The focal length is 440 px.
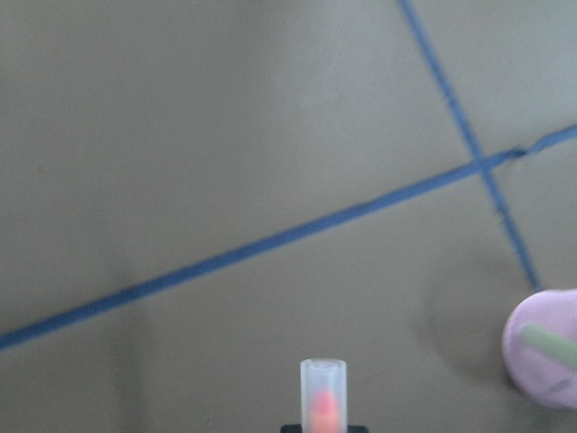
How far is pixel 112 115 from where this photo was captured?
13.61 inches

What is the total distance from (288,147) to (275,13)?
0.401 feet

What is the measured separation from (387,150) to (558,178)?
0.471 ft

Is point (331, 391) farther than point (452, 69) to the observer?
No

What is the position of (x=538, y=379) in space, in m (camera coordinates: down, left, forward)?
(0.109, -0.168, 0.293)

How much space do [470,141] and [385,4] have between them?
14.3 cm

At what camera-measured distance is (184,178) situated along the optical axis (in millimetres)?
337

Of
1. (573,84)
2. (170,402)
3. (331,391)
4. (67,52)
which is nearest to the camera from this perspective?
(331,391)

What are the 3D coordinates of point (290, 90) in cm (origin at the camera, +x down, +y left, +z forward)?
(-10.3, -0.2, 36.1)

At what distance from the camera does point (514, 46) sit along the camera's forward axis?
0.39 meters

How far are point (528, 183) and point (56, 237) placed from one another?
366 millimetres

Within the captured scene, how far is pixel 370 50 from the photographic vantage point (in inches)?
14.75

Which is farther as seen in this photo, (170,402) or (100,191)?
(100,191)

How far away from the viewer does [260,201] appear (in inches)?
13.27

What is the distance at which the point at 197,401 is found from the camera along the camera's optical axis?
0.30 m

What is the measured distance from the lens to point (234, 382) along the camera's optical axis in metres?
0.31

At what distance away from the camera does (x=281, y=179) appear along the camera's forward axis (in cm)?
34.2

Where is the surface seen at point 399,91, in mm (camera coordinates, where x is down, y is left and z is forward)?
(-104, -92, 367)

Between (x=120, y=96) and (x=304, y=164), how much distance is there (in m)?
0.15

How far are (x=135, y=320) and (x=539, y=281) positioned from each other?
0.30 meters

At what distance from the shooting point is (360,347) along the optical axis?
317mm

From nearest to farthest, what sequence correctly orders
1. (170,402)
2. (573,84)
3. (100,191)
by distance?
(170,402) → (100,191) → (573,84)
